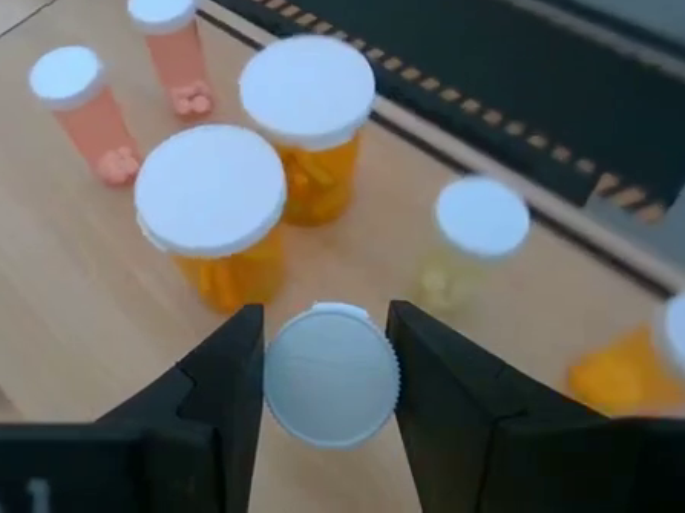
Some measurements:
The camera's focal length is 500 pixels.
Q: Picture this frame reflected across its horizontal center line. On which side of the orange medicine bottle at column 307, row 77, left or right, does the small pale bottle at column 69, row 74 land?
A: left
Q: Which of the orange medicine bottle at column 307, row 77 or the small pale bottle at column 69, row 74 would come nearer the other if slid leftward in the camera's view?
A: the orange medicine bottle
